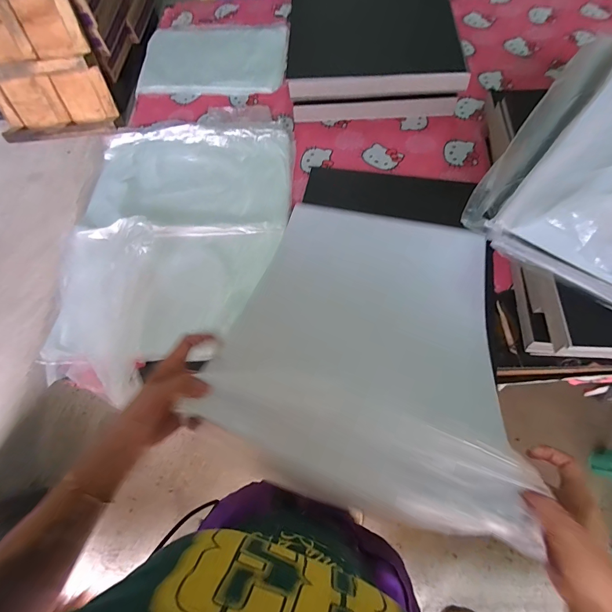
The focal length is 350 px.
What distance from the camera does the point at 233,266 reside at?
68.0cm

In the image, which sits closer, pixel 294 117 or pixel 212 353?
pixel 212 353

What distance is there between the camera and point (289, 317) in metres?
0.640

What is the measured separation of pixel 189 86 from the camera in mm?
979

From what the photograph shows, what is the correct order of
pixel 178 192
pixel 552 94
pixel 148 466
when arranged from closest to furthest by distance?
pixel 552 94 → pixel 178 192 → pixel 148 466

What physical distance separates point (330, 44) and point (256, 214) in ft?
2.121

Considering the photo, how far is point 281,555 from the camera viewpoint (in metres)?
0.274

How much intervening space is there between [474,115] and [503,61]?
24.7 cm

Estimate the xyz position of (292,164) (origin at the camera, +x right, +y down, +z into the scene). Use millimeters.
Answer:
(-32, -327, 803)

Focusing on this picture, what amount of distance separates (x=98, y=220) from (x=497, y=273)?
2.707ft

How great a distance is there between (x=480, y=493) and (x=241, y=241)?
0.572 meters

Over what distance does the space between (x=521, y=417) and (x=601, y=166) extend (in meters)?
1.396

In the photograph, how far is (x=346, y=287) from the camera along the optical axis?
655 millimetres

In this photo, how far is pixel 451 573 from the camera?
1256 millimetres

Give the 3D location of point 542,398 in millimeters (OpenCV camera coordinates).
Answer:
(1054, 413, 1547)

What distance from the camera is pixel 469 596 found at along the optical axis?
121.5 cm

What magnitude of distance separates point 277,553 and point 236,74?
1.129 meters

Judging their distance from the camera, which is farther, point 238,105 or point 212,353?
point 238,105

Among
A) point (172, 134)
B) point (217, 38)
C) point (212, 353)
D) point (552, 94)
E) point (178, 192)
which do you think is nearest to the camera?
point (212, 353)

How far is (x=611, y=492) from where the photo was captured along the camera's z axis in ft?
4.120

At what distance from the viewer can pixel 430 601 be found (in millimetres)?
1191

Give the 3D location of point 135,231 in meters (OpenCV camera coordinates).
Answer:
(-0.325, -0.142, 0.660)

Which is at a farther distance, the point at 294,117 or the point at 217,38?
the point at 217,38
